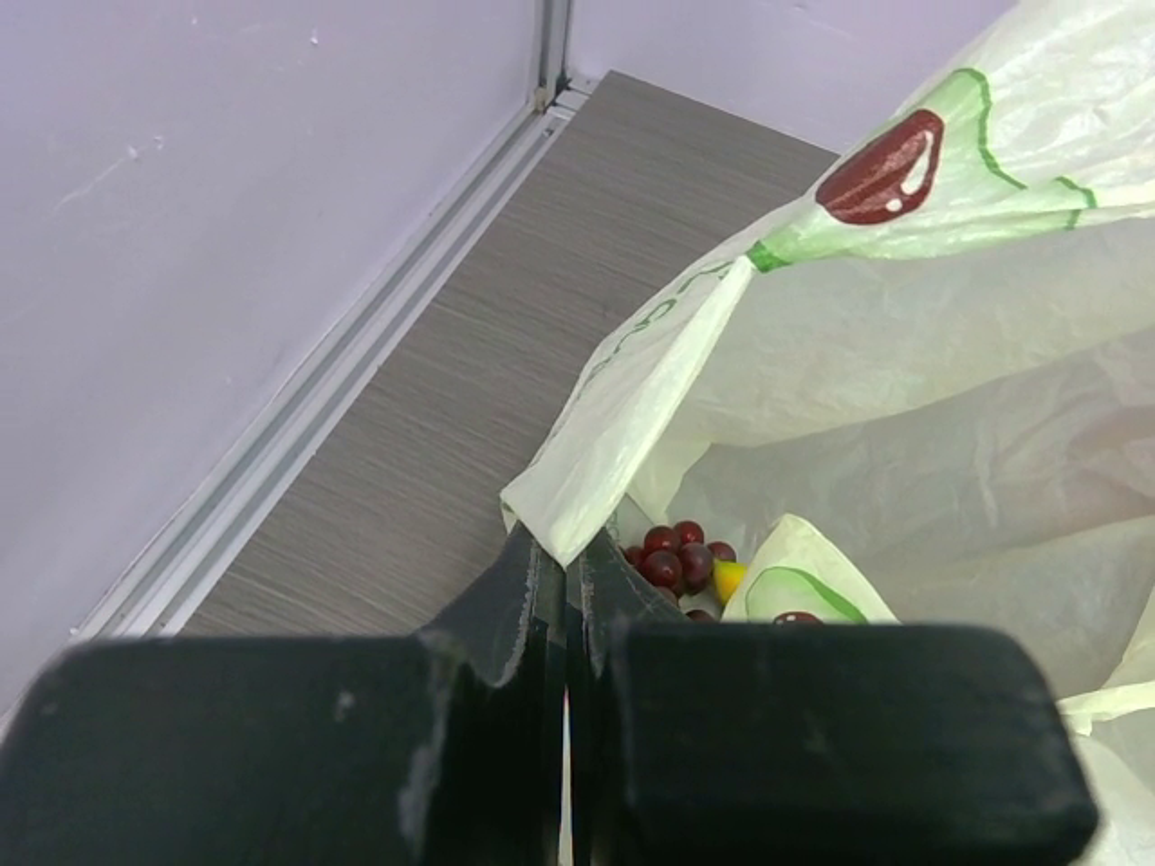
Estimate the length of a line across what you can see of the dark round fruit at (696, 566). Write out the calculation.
Physical span ≈ 2.6 cm
Endpoints: (696, 543), (696, 592)
Span in the image = 592 - 543 = 49 px
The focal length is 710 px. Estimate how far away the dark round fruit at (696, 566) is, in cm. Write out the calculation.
Depth = focal length × physical span / span in the image = 710 × 2.6 / 49 = 37.7 cm
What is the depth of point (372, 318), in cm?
51.9
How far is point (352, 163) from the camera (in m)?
0.475
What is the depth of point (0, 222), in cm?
27.8
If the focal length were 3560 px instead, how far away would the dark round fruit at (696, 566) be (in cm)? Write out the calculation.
Depth = focal length × physical span / span in the image = 3560 × 2.6 / 49 = 188.9 cm
